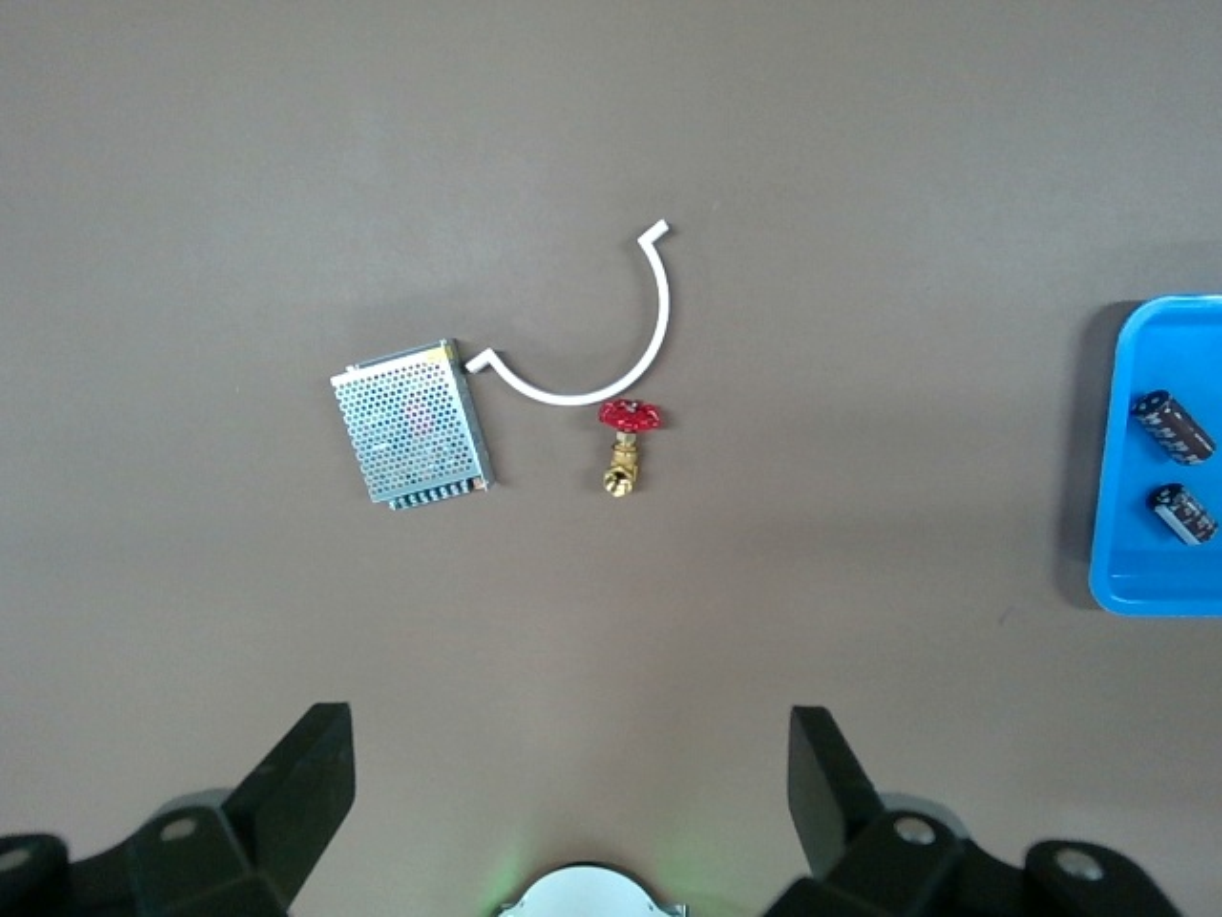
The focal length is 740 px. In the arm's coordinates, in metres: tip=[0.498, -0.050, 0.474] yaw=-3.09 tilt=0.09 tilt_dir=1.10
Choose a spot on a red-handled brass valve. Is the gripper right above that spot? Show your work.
Red-handled brass valve: pixel (625, 415)
Going straight down, the gripper lands at: (627, 453)
Error right in the image ≈ -0.001 m
Error up in the image ≈ 0.032 m
Image right, in the arm's axes = (cos(yaw), sin(yaw)) = (cos(-3.09), sin(-3.09)) = (-0.999, -0.052)
Image up, in the arm's axes = (-sin(yaw), cos(yaw)) = (0.052, -0.999)
Move = error right · image right + error up · image up = -0.001 · (-0.999, -0.052) + 0.032 · (0.052, -0.999) = (0.003, -0.032) m
New position = tip + move = (0.498, -0.050) + (0.003, -0.032) = (0.501, -0.082) m
Distance to move = √(0.003² + (-0.032)²) = 0.032 m
Lined up (within 0.02 m)? 0.032 ≥ 0.02, so no
